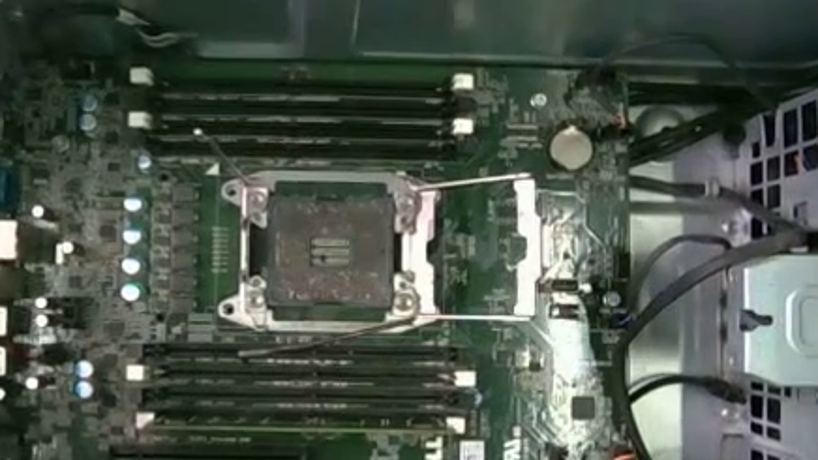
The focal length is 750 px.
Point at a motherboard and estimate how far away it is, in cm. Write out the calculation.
Position in the image: (323, 267)
Opposite edges: (16, 347), (603, 337)
Apparent span = sqrt((603 - 16)^2 + (347 - 337)^2) = 587 px
Actual span: about 27.5 cm
Distance = focal length * actual span / apparent span = 750 * 27.5 / 587 = 35.1 cm
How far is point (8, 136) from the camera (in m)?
0.34
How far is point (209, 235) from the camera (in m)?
0.35
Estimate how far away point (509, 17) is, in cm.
30.4
